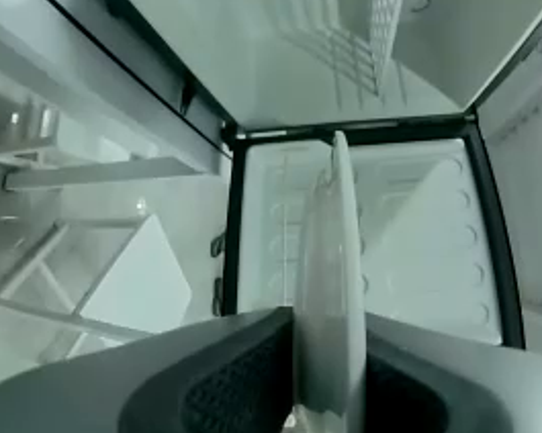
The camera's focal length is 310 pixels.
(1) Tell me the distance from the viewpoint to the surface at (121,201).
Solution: approximately 139.9cm
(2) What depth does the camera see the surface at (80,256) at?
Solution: approximately 118.3cm
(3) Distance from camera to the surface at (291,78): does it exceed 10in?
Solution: yep
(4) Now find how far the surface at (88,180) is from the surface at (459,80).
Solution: approximately 85.6cm
